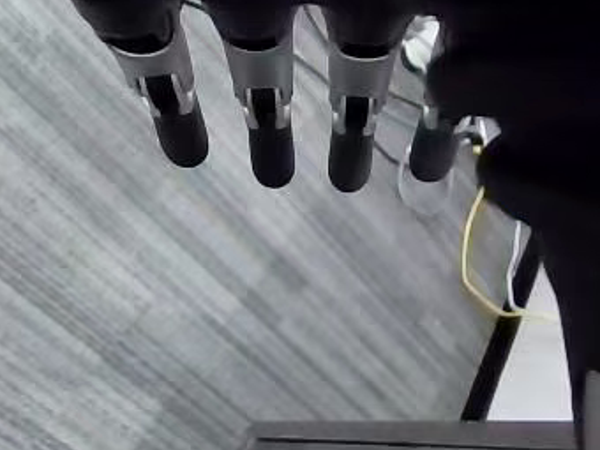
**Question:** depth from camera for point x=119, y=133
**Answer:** Approximately 686 mm.

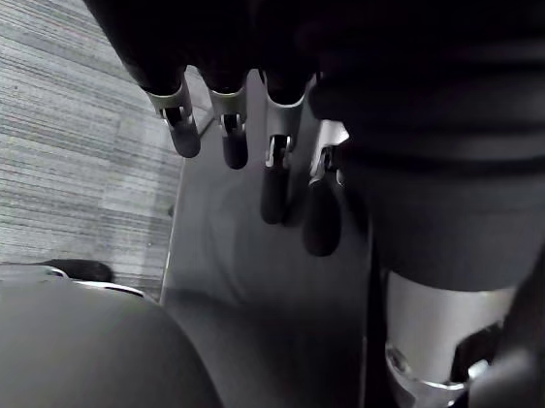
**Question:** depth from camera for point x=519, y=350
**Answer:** Approximately 99 mm.

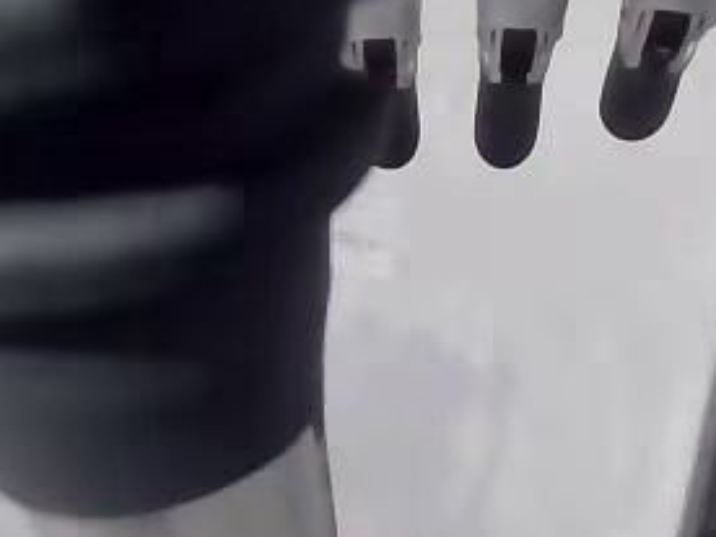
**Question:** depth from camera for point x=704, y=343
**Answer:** Approximately 577 mm.

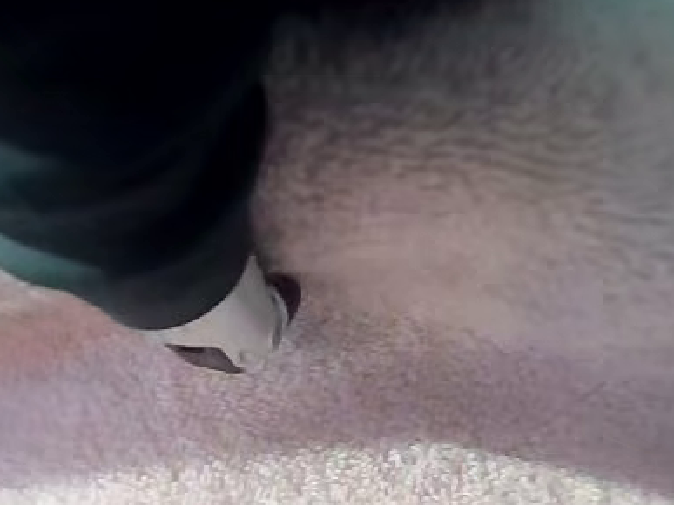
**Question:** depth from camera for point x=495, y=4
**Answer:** Approximately 114 mm.

